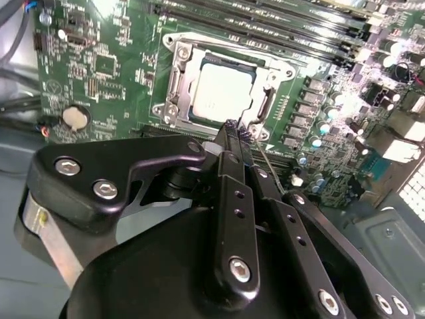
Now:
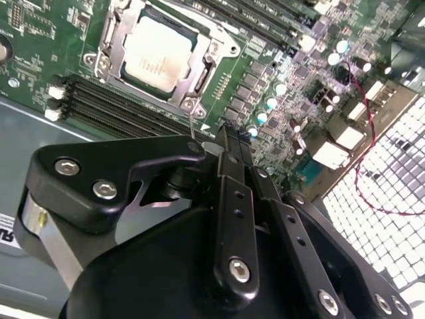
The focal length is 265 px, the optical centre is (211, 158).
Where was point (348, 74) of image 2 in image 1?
[407, 73]
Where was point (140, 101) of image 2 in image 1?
[207, 136]
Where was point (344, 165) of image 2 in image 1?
[416, 158]
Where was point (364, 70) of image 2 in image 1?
[421, 64]
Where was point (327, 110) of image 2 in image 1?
[388, 109]
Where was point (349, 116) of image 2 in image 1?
[411, 109]
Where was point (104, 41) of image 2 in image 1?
[171, 92]
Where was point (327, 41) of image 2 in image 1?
[378, 46]
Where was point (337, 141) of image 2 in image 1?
[405, 136]
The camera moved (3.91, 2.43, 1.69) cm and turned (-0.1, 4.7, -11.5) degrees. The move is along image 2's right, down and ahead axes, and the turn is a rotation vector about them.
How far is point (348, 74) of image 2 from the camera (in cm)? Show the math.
Same point in image 1: (407, 73)
Lens distortion: small
Corrected for the turn = (407, 73) rotated by (0.1, -4.7, 11.5) degrees = (387, 114)
Parallax in y = 114 - 74 = 40 px
Pixels from centre = 114 - 158 = -44 px
Depth = (focal length × move down - pixels from centre × move ahead) / parallax = (265 × 2.43 - (-44) × 1.69) / 40 = (643.95 - (-74.36)) / 40 = 718.31 / 40 = 18.0 cm
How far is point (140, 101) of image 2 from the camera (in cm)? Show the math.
Same point in image 1: (207, 136)
Lens distortion: small
Corrected for the turn = (207, 136) rotated by (0.1, -4.7, 11.5) degrees = (190, 133)
Parallax in x = 190 - 140 = 50 px
Pixels from centre = 190 - 211 = -21 px
Depth = (focal length × move right - pixels from centre × move ahead) / parallax = (265 × 3.91 - (-21) × 1.69) / 50 = (1036.15 - (-35.49)) / 50 = 1071.64 / 50 = 21.4 cm
